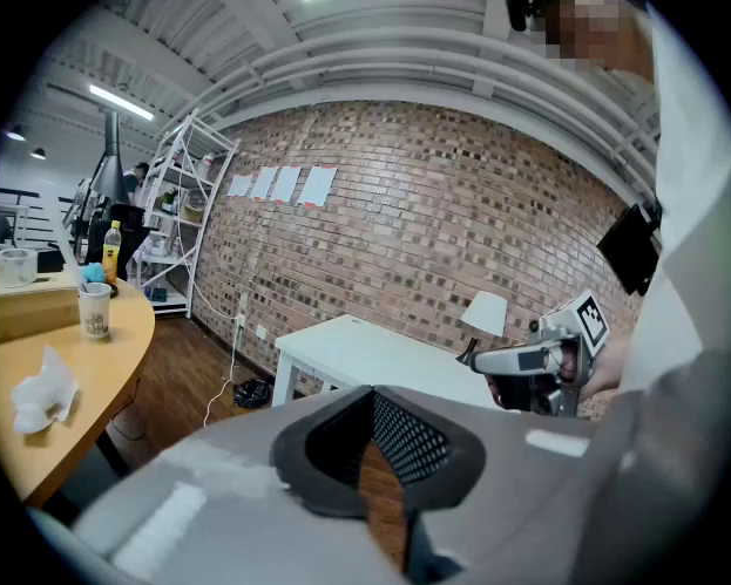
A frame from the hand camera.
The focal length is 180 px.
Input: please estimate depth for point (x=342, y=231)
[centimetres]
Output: 105.9 centimetres.
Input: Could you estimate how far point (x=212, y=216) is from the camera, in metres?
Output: 1.408 metres.
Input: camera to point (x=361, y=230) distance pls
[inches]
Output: 40.5 inches.
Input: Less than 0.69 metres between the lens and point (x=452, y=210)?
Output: No.
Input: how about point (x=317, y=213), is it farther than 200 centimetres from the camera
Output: No.
